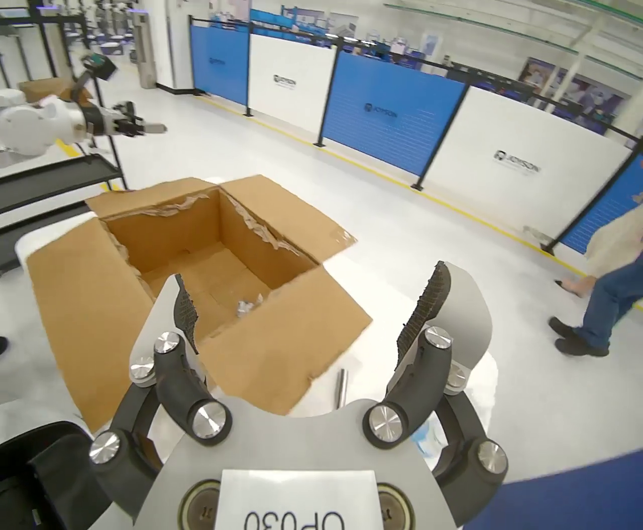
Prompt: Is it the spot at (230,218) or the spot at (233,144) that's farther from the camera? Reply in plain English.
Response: The spot at (233,144), it's more distant.

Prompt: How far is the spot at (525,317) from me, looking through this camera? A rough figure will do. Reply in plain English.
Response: 1.6 m, roughly.

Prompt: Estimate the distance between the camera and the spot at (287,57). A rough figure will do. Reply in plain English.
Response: Approximately 3.0 m.

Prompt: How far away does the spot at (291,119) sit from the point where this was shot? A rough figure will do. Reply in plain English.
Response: The camera is 3.4 m from the spot at (291,119).

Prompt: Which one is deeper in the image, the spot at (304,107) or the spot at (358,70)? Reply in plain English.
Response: Farther: the spot at (304,107)

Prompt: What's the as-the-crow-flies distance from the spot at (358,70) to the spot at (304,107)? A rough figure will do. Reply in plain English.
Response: That's roughly 0.9 m.

